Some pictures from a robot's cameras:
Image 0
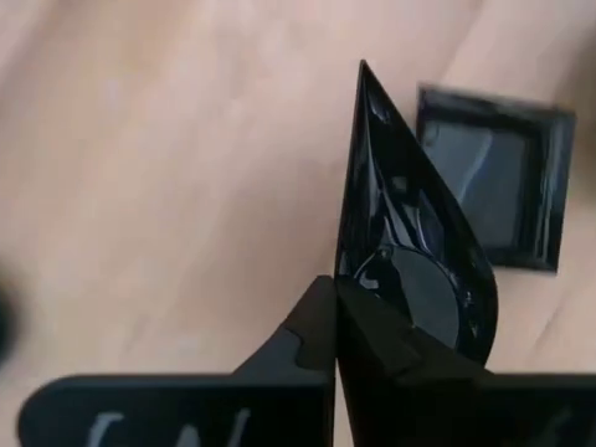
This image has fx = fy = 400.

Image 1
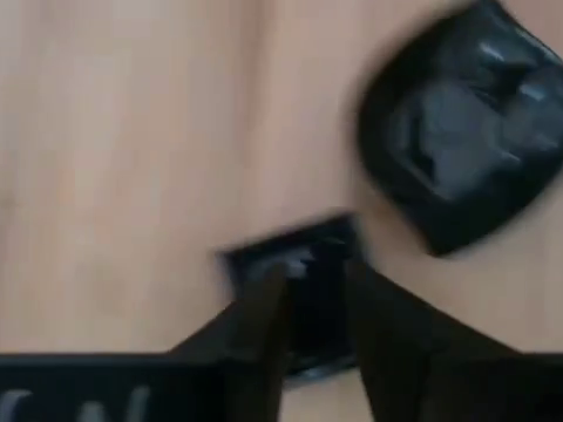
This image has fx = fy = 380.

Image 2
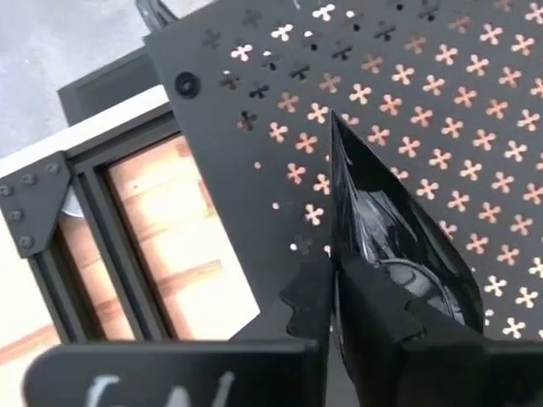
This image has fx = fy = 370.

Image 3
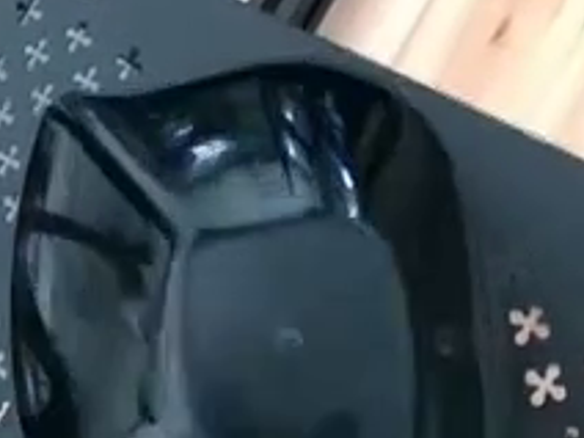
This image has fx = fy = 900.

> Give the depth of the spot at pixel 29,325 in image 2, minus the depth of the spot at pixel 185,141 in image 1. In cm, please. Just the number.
10.7
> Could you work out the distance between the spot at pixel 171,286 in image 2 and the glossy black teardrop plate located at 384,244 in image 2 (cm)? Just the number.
20.2
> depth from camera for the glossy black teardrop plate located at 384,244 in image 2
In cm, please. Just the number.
11.6
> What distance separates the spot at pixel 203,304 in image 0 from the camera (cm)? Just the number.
15.0
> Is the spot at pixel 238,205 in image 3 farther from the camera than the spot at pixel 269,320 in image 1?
Yep
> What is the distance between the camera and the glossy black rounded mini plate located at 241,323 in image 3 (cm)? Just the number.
15.3
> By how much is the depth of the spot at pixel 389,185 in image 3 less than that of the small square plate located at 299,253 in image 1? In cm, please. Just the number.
2.3
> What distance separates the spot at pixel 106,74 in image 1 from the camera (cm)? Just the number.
20.0
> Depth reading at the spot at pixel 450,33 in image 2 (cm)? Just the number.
11.9
